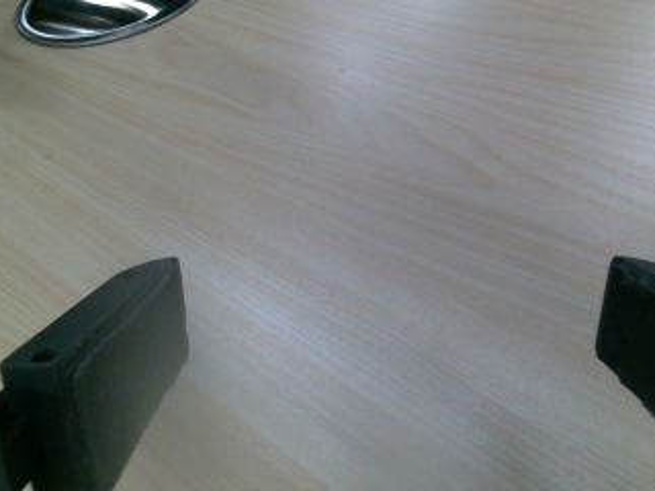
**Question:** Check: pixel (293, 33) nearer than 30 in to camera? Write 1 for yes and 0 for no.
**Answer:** 1

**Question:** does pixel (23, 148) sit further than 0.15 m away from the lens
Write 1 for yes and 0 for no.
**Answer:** 1

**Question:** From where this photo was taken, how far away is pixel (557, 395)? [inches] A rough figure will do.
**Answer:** It's about 5 in away.

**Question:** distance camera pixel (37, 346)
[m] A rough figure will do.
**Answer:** It's about 0.07 m away.

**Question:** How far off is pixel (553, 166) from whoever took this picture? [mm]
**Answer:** Estimated at 186 mm.

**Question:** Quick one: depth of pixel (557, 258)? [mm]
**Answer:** The depth is 161 mm.

